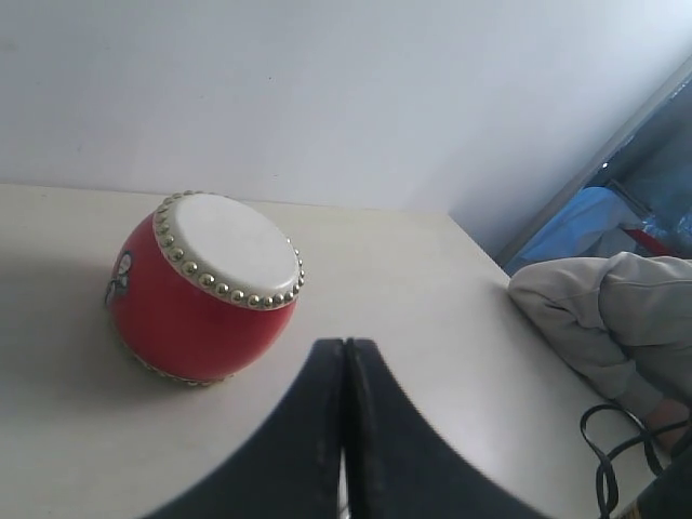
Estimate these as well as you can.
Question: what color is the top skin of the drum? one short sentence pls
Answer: The drum's top skin is white.

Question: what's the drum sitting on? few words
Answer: on a pale, light-colored tabletop

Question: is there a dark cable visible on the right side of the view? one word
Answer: Yes

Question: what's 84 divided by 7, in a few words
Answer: it's 12

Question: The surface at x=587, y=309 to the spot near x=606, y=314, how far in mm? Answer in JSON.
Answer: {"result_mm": 29}

